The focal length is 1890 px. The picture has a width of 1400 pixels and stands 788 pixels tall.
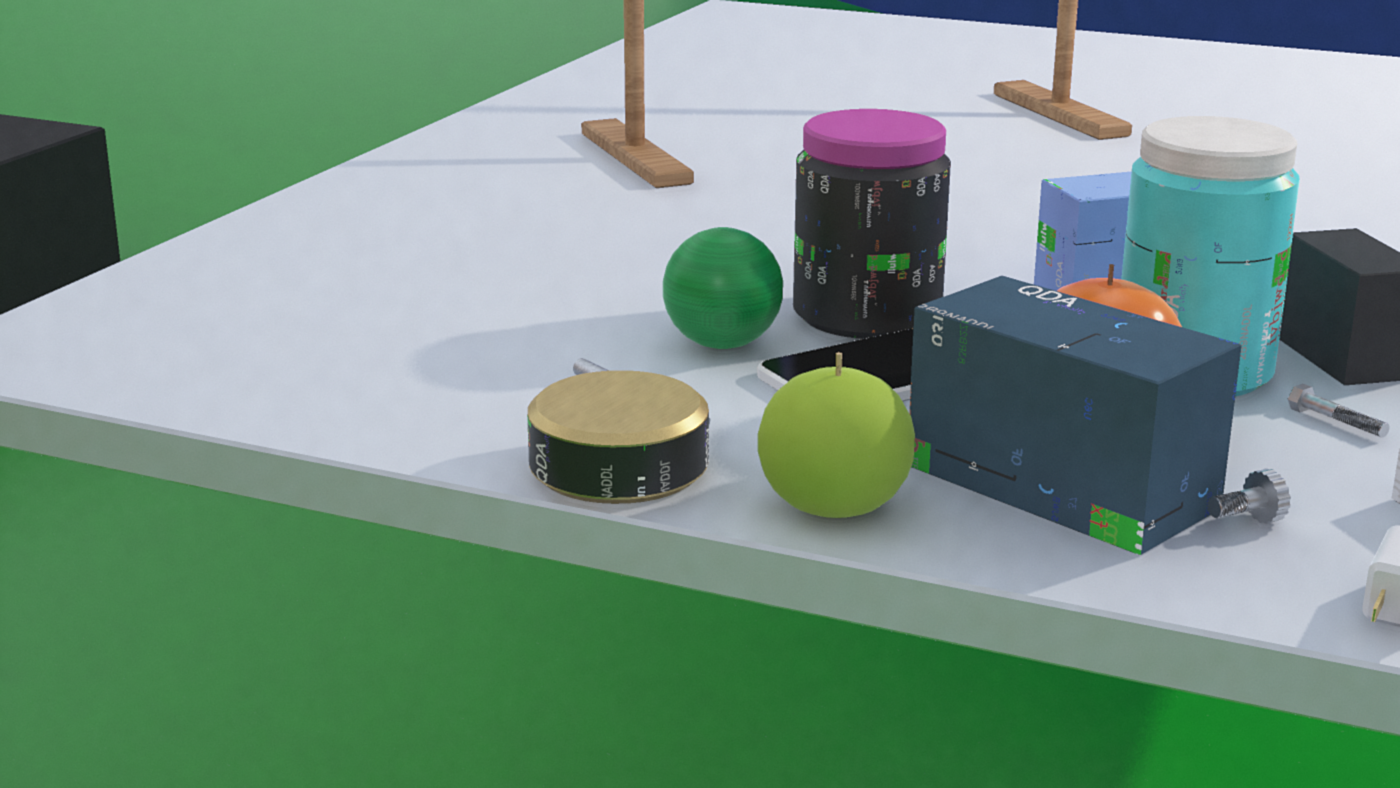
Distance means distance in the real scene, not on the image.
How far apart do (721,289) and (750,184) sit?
356 mm

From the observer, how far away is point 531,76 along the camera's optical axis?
435.4cm

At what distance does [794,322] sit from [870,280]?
63 millimetres

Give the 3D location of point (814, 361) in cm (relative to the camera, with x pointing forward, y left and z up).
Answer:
(100.6, -6.1, 1.7)

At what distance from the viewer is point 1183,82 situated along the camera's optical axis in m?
1.649

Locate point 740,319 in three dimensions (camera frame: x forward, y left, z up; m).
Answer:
(1.012, -0.022, 0.040)

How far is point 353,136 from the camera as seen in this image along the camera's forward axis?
3.848 meters

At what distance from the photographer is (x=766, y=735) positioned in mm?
1797

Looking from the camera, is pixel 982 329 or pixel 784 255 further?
pixel 784 255

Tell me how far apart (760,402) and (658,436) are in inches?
5.22

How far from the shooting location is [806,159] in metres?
1.048

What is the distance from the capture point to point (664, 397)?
2.917 feet

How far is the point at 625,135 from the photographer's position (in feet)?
4.591

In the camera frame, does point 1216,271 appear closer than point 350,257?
Yes

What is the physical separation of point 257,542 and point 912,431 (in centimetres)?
146.5

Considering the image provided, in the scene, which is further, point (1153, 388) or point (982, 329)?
point (982, 329)

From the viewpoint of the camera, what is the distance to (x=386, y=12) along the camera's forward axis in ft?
16.551
